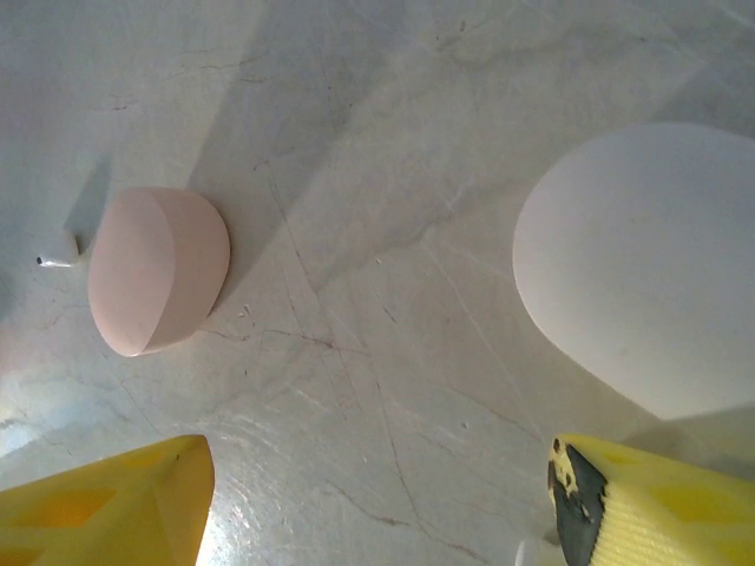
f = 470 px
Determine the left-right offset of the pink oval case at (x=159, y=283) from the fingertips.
With respect to the gripper tips, the lateral displacement of the pink oval case is 7 cm to the left.
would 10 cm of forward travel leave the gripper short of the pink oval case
No.
